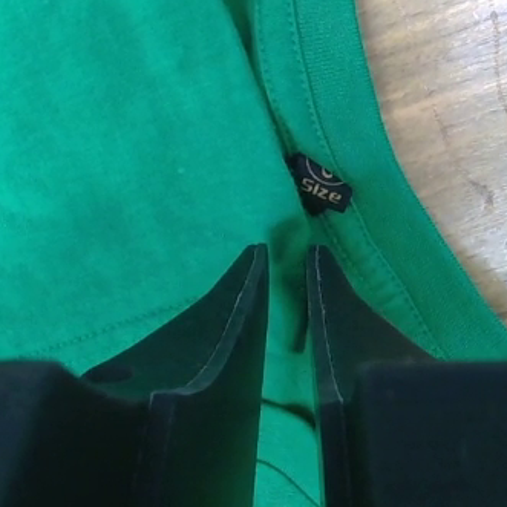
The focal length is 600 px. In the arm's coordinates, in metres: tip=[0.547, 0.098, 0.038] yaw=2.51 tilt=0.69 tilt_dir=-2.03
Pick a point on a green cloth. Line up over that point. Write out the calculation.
Green cloth: at (80, 54)
Where the gripper would land: (289, 254)
Gap right in the image ≈ -0.052 m
Gap up in the image ≈ 0.050 m
Image right, in the arm's axes = (cos(yaw), sin(yaw)) = (cos(2.51), sin(2.51)) = (-0.807, 0.590)
Image up, in the arm's axes = (-sin(yaw), cos(yaw)) = (-0.590, -0.807)
Move = gap right × image right + gap up × image up = -0.052 × (-0.807, 0.590) + 0.050 × (-0.590, -0.807) = (0.012, -0.071) m
New position = tip + move = (0.547, 0.098) + (0.012, -0.071) = (0.559, 0.027) m
Distance to move = √(0.012² + (-0.071)²) = 0.072 m
Lined up before the move (within 0.02 m)? 0.072 ≥ 0.02, so no
